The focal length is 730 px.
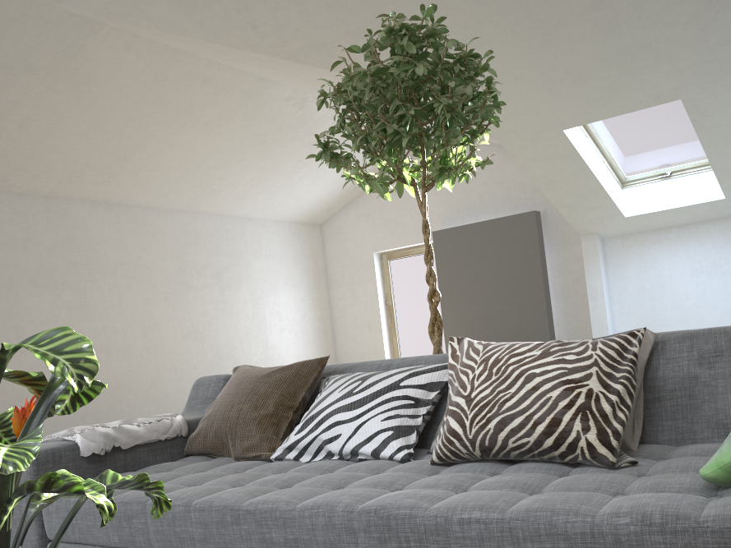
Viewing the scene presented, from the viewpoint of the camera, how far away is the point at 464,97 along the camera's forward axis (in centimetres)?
262

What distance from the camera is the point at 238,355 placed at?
10276 millimetres

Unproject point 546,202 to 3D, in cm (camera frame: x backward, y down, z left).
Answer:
(-992, -97, -247)

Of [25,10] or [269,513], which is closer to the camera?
[269,513]

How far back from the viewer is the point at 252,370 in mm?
2672

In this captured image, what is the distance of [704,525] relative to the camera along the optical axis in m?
1.13

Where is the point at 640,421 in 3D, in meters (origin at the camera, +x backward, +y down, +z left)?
(-1.79, 0.37, -0.69)

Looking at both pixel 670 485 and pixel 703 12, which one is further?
pixel 703 12

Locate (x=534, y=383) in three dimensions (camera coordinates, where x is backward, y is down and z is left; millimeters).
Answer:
(-1740, 265, -411)

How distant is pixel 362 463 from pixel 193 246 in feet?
27.2

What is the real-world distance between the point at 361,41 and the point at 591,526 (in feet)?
17.4

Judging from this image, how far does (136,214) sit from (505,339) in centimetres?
506

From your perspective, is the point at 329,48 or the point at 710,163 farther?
the point at 710,163

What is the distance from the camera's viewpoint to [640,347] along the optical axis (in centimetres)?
172

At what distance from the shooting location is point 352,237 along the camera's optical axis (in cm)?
1184

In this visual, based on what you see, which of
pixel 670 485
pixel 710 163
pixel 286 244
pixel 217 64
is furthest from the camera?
pixel 286 244

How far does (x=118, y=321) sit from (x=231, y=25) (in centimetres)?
422

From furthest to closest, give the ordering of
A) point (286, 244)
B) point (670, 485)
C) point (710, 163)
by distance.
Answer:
1. point (286, 244)
2. point (710, 163)
3. point (670, 485)

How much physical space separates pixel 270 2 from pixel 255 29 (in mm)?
358

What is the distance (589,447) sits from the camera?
5.23ft

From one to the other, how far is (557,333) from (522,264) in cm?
106

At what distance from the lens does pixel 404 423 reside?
2100 mm

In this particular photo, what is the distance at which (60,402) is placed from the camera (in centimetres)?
96
